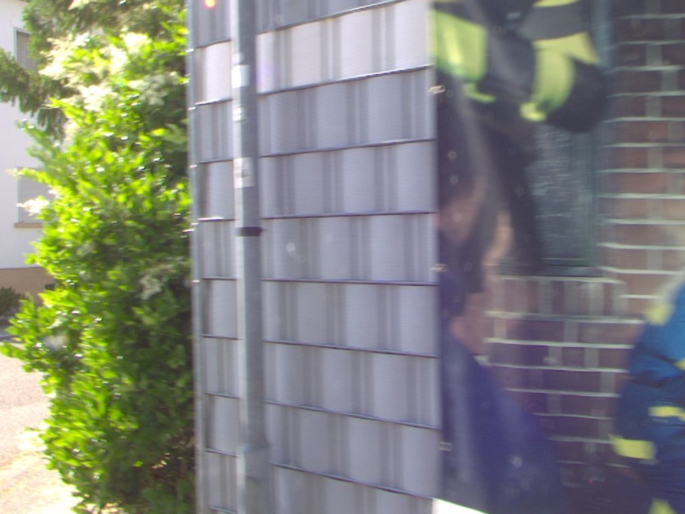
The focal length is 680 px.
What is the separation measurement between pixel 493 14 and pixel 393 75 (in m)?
0.35

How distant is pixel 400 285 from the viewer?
199cm

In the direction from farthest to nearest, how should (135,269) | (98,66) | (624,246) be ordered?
1. (98,66)
2. (135,269)
3. (624,246)

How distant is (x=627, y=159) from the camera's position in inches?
60.7

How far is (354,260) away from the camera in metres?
2.11

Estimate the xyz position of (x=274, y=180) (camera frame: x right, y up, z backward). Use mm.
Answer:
(-222, 243, -2286)

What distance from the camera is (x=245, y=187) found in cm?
221

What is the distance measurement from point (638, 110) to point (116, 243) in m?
2.15

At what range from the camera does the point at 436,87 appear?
6.34 ft

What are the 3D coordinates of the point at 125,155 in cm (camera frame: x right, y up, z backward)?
(-103, 47, -335)

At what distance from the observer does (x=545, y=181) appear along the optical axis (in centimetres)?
168

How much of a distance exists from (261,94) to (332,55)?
258mm

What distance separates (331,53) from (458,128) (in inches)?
21.2

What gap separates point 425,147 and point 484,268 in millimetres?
397

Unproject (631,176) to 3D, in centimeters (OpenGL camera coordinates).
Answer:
(68, 18, -153)

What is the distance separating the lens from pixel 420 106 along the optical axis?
6.42 feet

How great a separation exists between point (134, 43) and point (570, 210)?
2.30m

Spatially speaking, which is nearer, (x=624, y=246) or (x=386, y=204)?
(x=624, y=246)

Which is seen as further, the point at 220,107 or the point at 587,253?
the point at 220,107

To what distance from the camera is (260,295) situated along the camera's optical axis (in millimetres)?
2176

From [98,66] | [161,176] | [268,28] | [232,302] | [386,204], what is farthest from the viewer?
[98,66]

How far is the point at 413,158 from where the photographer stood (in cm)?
199

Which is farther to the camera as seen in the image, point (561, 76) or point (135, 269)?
point (135, 269)
